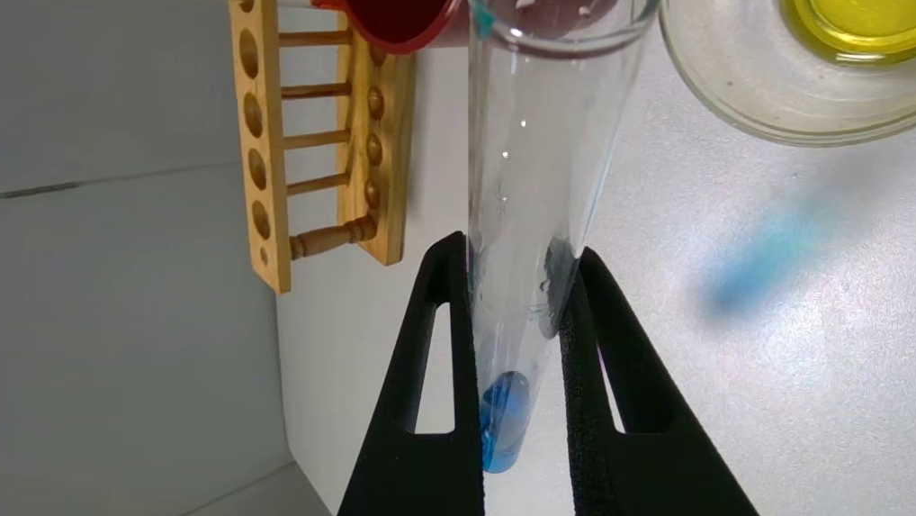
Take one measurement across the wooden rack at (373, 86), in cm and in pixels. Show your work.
True size ≈ 9.4 cm
Opposite edges: (239, 125), (411, 113)
Apparent size = √((411 − 239)² + (125 − 113)²) = 172 px
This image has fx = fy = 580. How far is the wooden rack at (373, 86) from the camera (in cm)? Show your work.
Depth = focal length × true size ÷ apparent size = 580 × 9.4 ÷ 172 = 31.7 cm
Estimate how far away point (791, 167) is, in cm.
18.7
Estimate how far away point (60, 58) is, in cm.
42.1
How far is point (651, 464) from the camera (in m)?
0.076
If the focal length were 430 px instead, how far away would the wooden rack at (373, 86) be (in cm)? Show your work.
Depth = focal length × true size ÷ apparent size = 430 × 9.4 ÷ 172 = 23.5 cm
